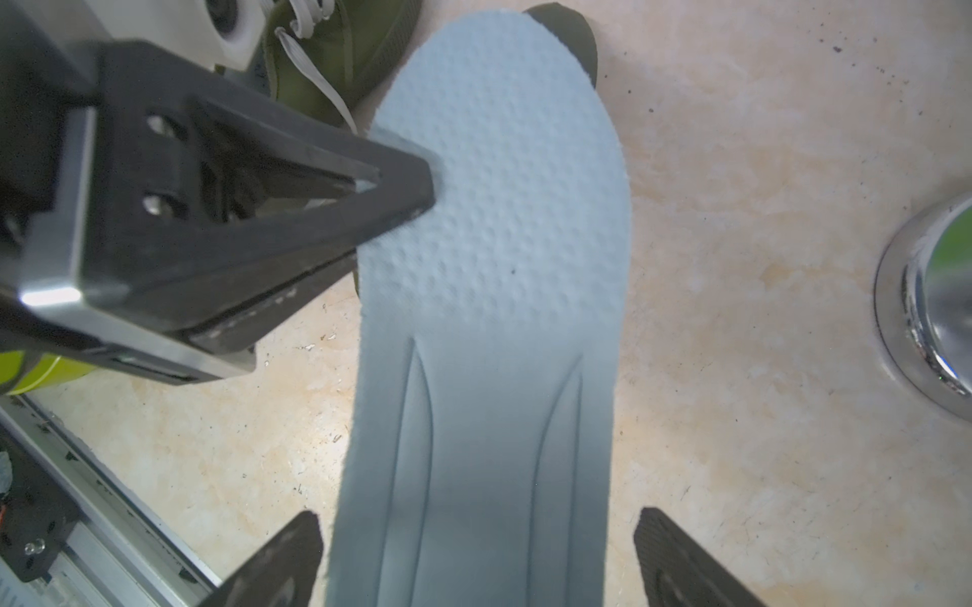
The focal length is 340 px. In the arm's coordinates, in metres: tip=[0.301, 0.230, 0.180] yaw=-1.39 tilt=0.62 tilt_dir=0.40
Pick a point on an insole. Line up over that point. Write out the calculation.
Insole: pixel (463, 344)
Spot straight below the gripper: (518, 423)
Gap right in the image ≈ -0.003 m
Gap up in the image ≈ 0.042 m
Image right, in the arm's axes = (cos(yaw), sin(yaw)) = (cos(-1.39), sin(-1.39)) = (0.180, -0.984)
Image up, in the arm's axes = (-sin(yaw), cos(yaw)) = (0.984, 0.180)
Move = gap right × image right + gap up × image up = -0.003 × (0.180, -0.984) + 0.042 × (0.984, 0.180) = (0.041, 0.011) m
Goal = tip + move = (0.301, 0.230) + (0.041, 0.011) = (0.342, 0.241) m
Distance to move = √(0.041² + 0.011²) = 0.042 m
Lined up to begin with (within 0.02 m)? 0.042 ≥ 0.02, so no
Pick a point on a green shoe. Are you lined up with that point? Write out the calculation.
Green shoe: pixel (356, 45)
Spot straight below the gripper: (518, 423)
Gap right in the image ≈ -0.120 m
Gap up in the image ≈ 0.272 m
Image right, in the arm's axes = (cos(yaw), sin(yaw)) = (cos(-1.39), sin(-1.39)) = (0.180, -0.984)
Image up, in the arm's axes = (-sin(yaw), cos(yaw)) = (0.984, 0.180)
Move = gap right × image right + gap up × image up = -0.120 × (0.180, -0.984) + 0.272 × (0.984, 0.180) = (0.246, 0.167) m
Goal = tip + move = (0.301, 0.230) + (0.246, 0.167) = (0.547, 0.397) m
Distance to move = √(0.246² + 0.167²) = 0.297 m
Lined up (within 0.02 m)? 0.297 ≥ 0.02, so no
